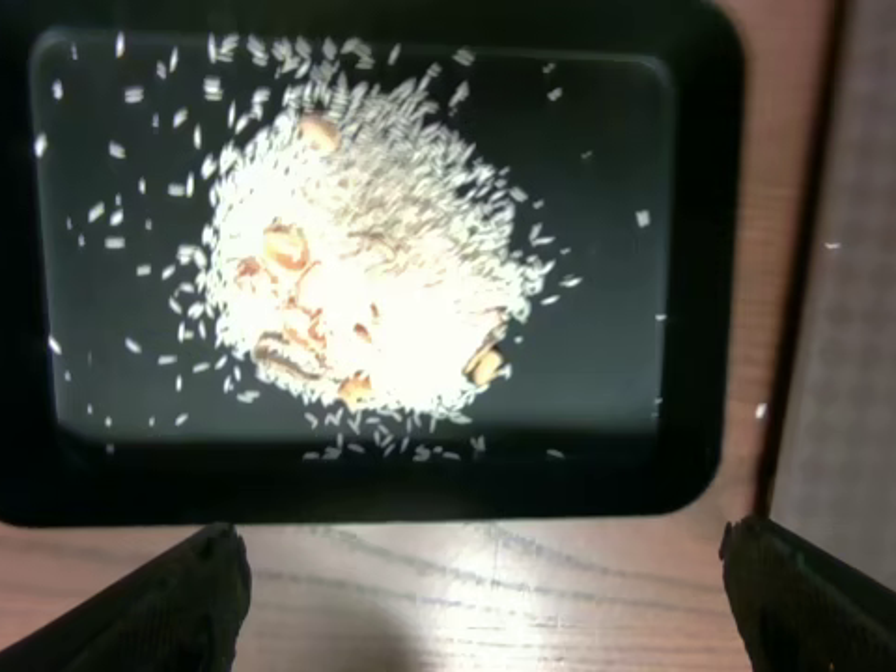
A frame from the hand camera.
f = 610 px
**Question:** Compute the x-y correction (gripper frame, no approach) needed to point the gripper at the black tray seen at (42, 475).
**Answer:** left: 169 millimetres, then down: 77 millimetres

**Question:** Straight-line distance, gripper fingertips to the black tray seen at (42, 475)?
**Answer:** 217 millimetres

